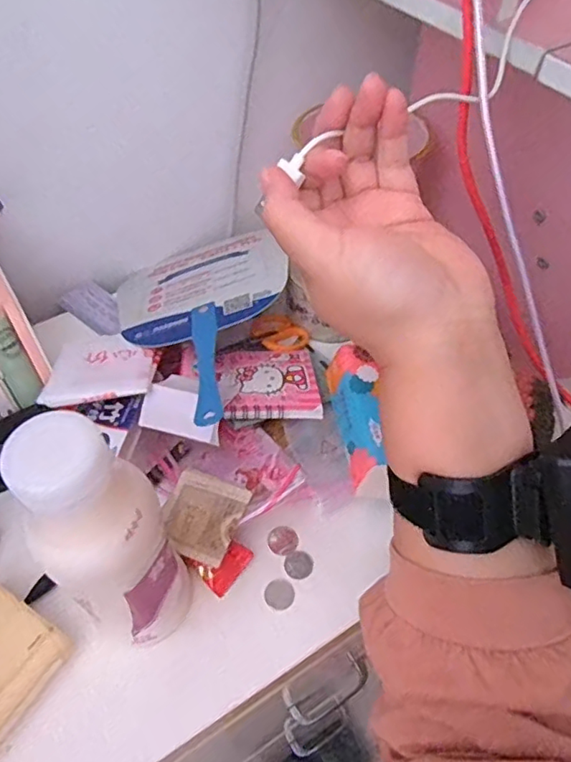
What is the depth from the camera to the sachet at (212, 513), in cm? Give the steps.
Edges: (218, 478), (182, 556)
True size across the view: about 5.6 cm
Size in pixels = sqrt((218 - 182)^2 + (556 - 478)^2) = 86 px
Focal length: about 560 px
Distance = focal length * true size / size in pixels = 560 * 5.6 / 86 = 36.5 cm
